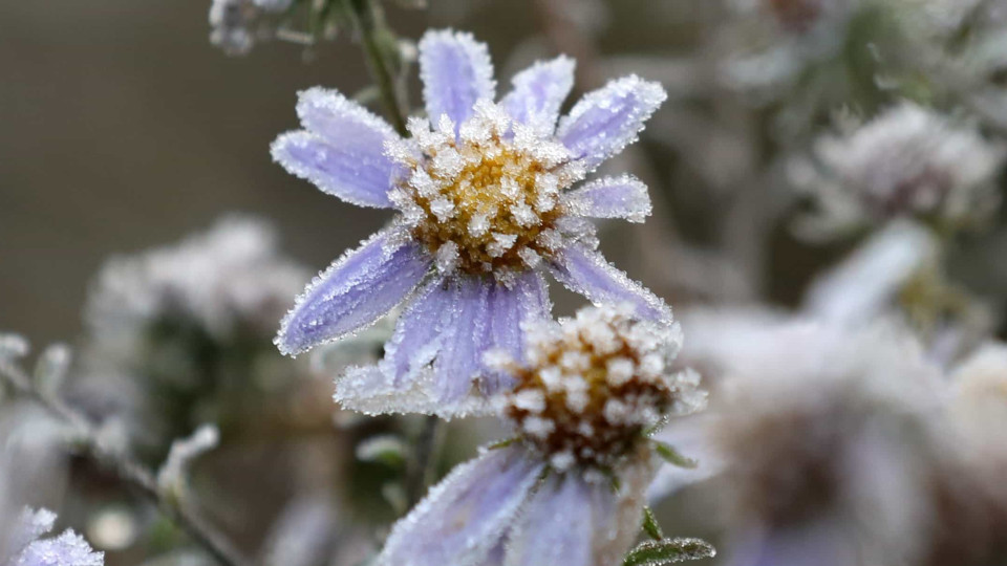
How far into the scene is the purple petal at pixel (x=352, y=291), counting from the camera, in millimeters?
106 mm
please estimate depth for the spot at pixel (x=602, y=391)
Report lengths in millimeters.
102 mm
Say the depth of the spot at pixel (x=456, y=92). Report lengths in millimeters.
112 mm
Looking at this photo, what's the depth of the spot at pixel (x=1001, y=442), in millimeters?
124 mm
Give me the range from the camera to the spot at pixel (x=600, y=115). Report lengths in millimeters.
109 mm
